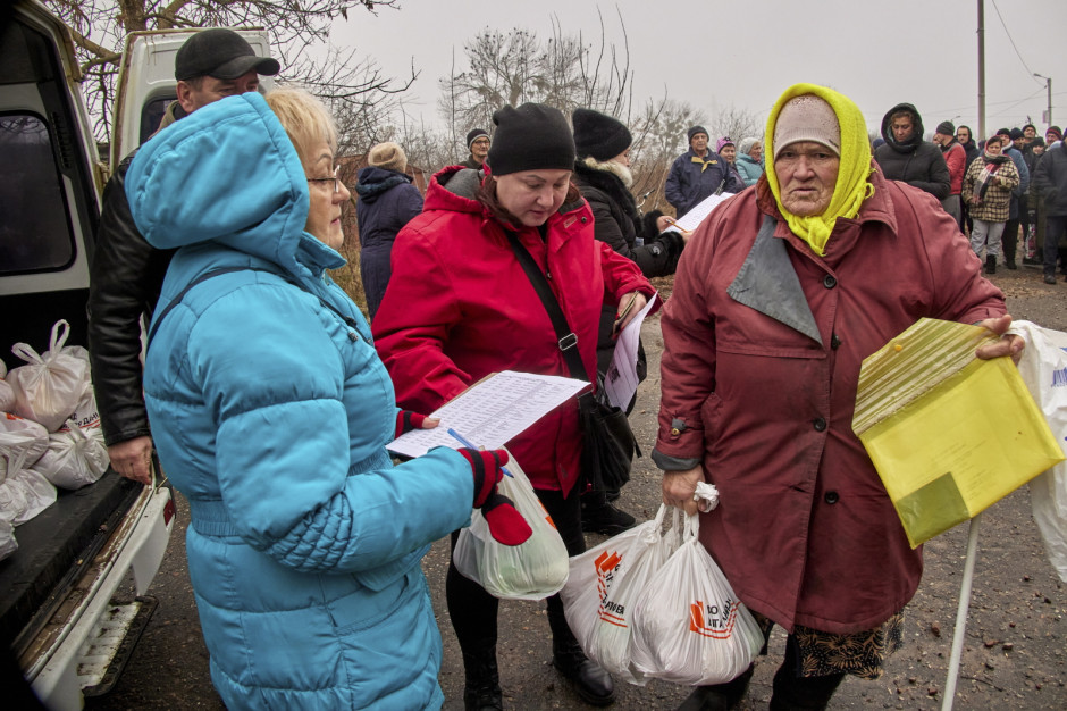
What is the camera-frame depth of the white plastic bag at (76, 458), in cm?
307.0
